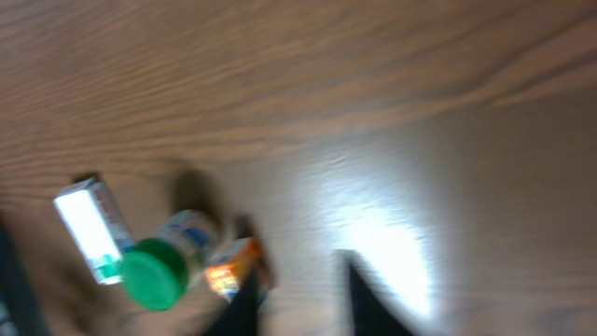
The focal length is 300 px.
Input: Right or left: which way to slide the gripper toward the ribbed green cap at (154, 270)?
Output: Left, no doubt.
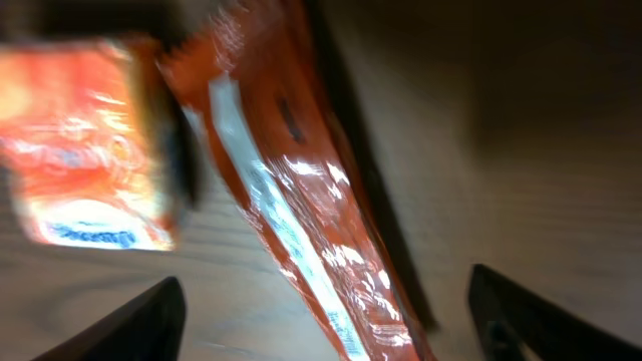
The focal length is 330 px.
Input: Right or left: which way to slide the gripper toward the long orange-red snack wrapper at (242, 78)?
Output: Left, no doubt.
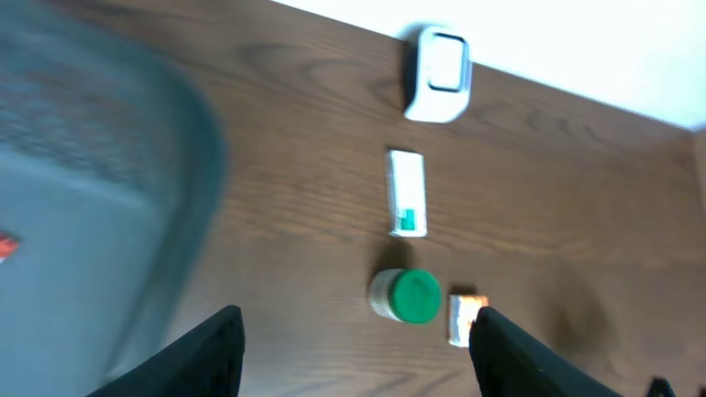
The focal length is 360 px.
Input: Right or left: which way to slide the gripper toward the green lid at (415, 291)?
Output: Right, no doubt.
